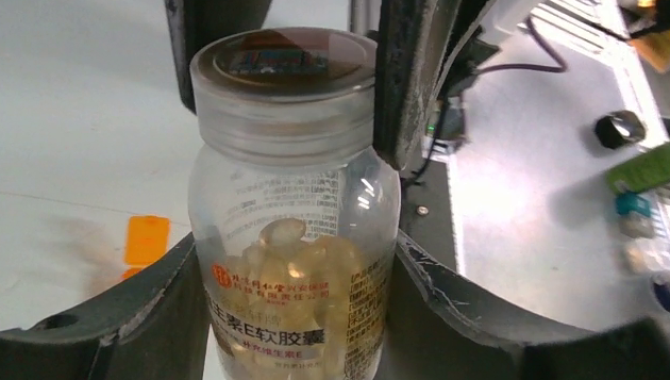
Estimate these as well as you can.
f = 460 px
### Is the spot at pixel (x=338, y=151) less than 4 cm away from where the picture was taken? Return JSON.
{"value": false}

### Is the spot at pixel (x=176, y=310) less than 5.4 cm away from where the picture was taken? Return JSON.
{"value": false}

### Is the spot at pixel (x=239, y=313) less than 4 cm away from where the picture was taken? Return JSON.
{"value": false}

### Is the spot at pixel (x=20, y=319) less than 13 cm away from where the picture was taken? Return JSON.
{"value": false}

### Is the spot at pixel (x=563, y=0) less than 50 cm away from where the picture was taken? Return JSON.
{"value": false}

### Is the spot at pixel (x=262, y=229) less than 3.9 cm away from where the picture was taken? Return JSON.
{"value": false}

